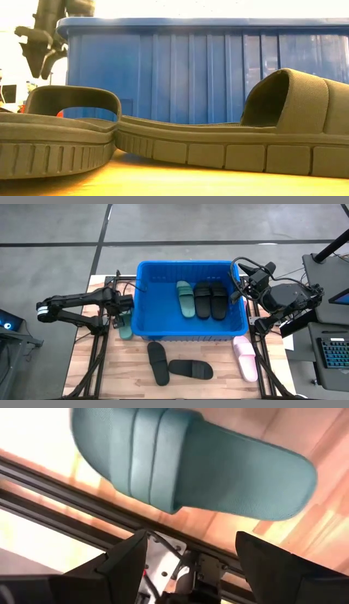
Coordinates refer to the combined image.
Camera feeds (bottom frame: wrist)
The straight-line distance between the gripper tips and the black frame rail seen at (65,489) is 8.7 inches.
